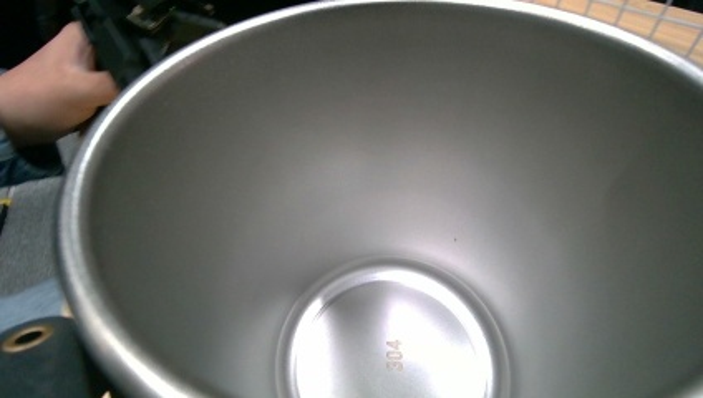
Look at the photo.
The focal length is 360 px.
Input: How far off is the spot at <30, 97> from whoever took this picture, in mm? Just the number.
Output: 253
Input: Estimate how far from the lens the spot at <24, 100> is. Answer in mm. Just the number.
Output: 253
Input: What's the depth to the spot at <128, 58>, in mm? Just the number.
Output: 234
